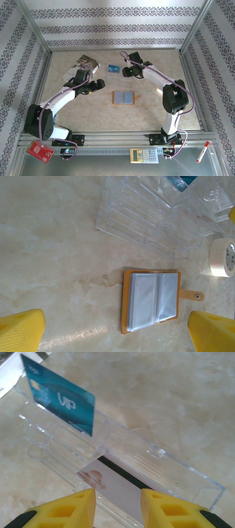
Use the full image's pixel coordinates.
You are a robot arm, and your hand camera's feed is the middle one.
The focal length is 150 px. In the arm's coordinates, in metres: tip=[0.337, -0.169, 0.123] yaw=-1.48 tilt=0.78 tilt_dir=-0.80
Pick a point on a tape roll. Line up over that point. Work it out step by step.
Tape roll: pixel (223, 256)
Where the gripper would land: (63, 292)
Error right in the image ≈ 0.414 m
Error up in the image ≈ 0.060 m
Image right, in the arm's axes = (cos(yaw), sin(yaw)) = (cos(-1.48), sin(-1.48)) = (0.091, -0.996)
Image up, in the arm's axes = (-sin(yaw), cos(yaw)) = (0.996, 0.091)
Move = error right · image right + error up · image up = 0.414 · (0.091, -0.996) + 0.060 · (0.996, 0.091) = (0.097, -0.407) m
Goal = tip + move = (0.337, -0.169) + (0.097, -0.407) = (0.434, -0.576) m
Length of the move = √(0.097² + (-0.407)²) = 0.418 m
Already lined up (within 0.02 m)? 0.418 ≥ 0.02, so no
